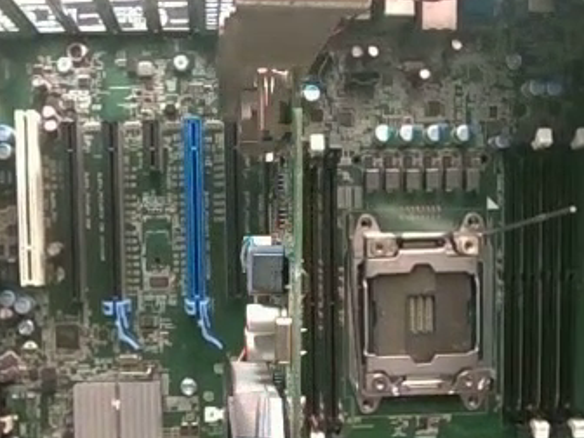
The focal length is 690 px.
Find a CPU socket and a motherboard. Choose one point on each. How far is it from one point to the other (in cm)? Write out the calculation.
CPU socket: pixel (416, 289), depth ≈ 35.3 cm
Motherboard: pixel (409, 225), depth ≈ 35.3 cm
Gap across the image ≈ 3.3 cm
Depth gap = 35.3 − 35.3 = 0.0 cm
Total distance = √(gap across the image² + depth gap²) = √(3.3² + 0.0²) = 3.3 cm
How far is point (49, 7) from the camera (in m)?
0.302
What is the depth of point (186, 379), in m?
0.353
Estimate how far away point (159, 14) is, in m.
0.317
